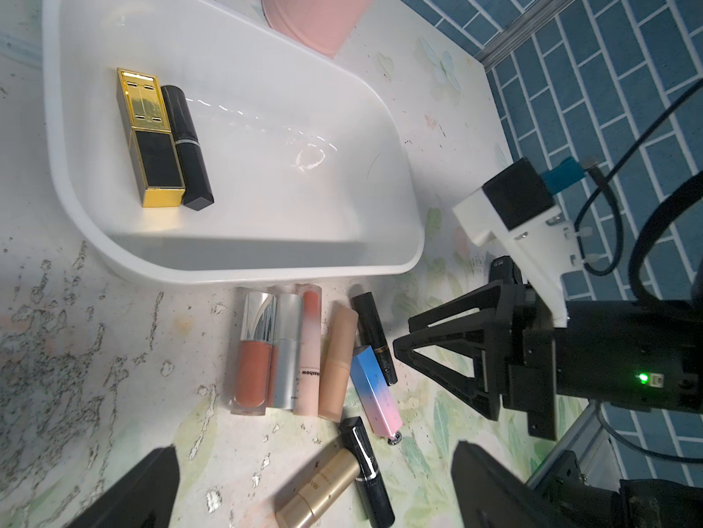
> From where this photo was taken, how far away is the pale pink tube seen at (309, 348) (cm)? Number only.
21.4
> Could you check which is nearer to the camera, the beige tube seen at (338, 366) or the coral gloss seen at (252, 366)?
coral gloss
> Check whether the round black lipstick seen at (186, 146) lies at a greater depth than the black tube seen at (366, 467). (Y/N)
N
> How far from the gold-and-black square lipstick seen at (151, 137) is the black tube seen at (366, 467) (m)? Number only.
0.259
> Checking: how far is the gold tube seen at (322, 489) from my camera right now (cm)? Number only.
19.3
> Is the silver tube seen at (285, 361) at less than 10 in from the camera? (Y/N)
Y
